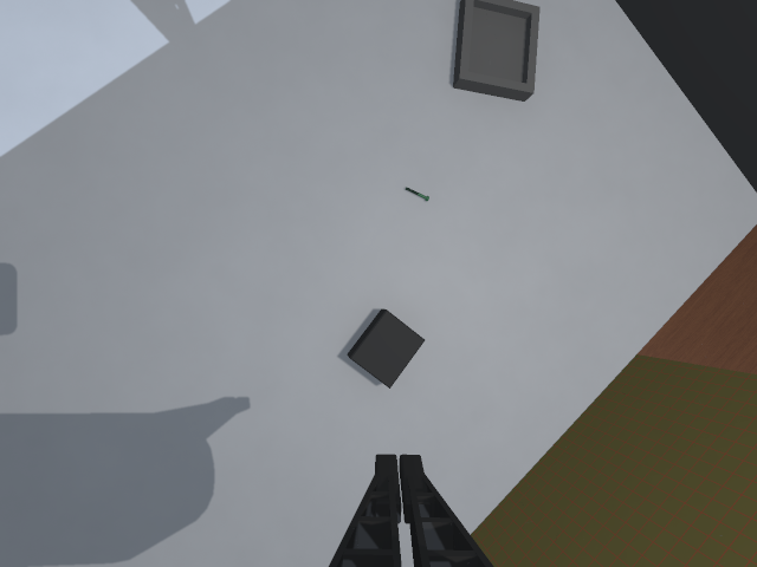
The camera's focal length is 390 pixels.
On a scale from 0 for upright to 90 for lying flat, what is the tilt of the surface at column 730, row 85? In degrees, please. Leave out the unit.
0
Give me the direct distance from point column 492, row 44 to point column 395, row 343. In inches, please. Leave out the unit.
12.2
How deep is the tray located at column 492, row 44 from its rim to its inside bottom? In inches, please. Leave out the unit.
0.3
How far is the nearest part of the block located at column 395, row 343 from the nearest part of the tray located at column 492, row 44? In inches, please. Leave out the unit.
9.1
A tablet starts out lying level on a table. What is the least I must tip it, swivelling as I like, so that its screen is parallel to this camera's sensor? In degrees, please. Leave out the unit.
11
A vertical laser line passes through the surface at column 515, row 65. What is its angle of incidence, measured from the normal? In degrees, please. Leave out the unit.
0
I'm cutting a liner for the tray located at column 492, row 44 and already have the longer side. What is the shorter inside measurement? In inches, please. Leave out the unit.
2.4
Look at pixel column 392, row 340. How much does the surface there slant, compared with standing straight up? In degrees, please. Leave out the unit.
90
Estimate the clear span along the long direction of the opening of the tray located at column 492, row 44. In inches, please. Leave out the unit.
2.8
